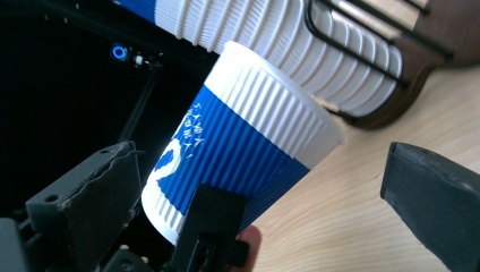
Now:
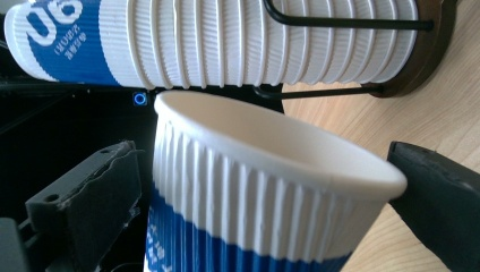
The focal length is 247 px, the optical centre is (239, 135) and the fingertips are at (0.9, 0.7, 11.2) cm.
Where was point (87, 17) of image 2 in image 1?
out of view
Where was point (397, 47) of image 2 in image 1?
[380, 90]
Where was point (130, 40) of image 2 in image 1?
out of view
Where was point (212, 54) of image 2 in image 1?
[247, 32]
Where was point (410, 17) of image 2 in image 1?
[395, 73]
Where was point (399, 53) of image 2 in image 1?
[379, 95]
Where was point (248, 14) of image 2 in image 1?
[288, 14]
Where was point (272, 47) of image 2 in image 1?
[295, 48]
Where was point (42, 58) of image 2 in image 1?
out of view
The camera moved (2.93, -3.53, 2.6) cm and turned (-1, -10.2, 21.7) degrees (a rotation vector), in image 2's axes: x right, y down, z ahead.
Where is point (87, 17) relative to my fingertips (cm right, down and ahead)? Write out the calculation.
Match in image 1: out of view, so can't triangulate
Estimated depth ≈ 16.9 cm
Right of the camera ≈ -10.5 cm
Down from the camera ≈ -8.2 cm
From the fingertips = (right, down, depth) - fingertips = (-10.5, -8.2, 16.9) - (0.9, 0.7, 11.2) = (-11.4, -8.9, 5.7) cm
Between the fingers? no
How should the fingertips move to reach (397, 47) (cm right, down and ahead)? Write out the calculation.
Match in image 1: (380, 90)
Lens distortion: small
Without the rotation = (380, 90) rotated by (1, 10.2, -21.7) degrees = (413, 16)
Parallax in y = 16 - 47 = -31 px
Pixels from centre = 16 - 135 = -119 px
Depth = (focal length × move down - pixels from centre × move ahead) / parallax = (247 × (-3.53) - (-119) × 2.6) / (-31) = (-871.91 - (-309.4)) / (-31) = -562.51 / (-31) = 18.1 cm
Right of the camera ≈ 11.7 cm
Down from the camera ≈ -6.6 cm
From the fingertips = (right, down, depth) - fingertips = (11.7, -6.6, 18.1) - (0.9, 0.7, 11.2) = (10.8, -7.3, 6.9) cm
Between the fingers? no
